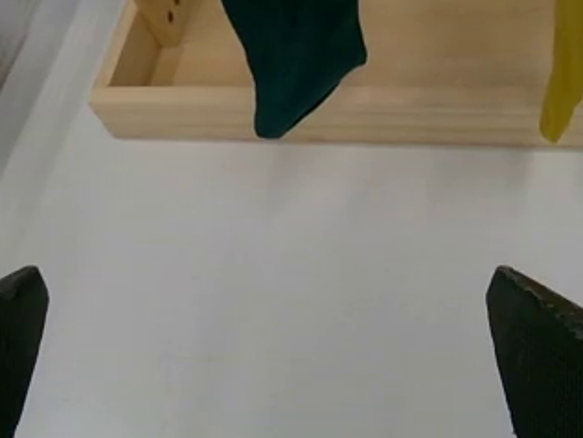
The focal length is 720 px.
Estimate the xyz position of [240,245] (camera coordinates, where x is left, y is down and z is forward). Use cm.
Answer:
(3.7, 1.8, 51.5)

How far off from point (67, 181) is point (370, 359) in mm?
292

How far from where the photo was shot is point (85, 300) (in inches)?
20.70

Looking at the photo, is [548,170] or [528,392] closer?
[528,392]

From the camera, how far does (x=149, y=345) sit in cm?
49.5

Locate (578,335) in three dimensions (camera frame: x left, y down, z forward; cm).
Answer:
(-4.3, 1.7, 10.9)

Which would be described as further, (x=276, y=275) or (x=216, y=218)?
(x=216, y=218)

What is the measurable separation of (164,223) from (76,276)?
76mm

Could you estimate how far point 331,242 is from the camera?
1.636 feet

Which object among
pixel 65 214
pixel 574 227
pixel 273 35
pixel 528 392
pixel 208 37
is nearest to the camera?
pixel 528 392

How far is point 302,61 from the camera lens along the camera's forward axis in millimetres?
374

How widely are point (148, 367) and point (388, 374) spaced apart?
16.2 centimetres

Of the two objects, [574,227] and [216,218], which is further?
[216,218]

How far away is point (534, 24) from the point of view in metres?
0.538

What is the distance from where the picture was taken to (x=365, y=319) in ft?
1.531

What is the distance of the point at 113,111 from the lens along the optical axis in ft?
1.824

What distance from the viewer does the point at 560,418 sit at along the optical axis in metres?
0.116

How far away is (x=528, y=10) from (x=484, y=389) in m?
0.294

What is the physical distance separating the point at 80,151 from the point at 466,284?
1.090 feet

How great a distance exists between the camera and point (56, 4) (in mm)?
700

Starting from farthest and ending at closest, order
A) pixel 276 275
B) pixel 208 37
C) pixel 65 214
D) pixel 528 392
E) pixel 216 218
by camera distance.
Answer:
pixel 208 37
pixel 65 214
pixel 216 218
pixel 276 275
pixel 528 392

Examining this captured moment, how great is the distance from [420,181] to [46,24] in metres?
0.410

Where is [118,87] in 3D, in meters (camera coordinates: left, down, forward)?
(0.133, -0.101, 0.547)
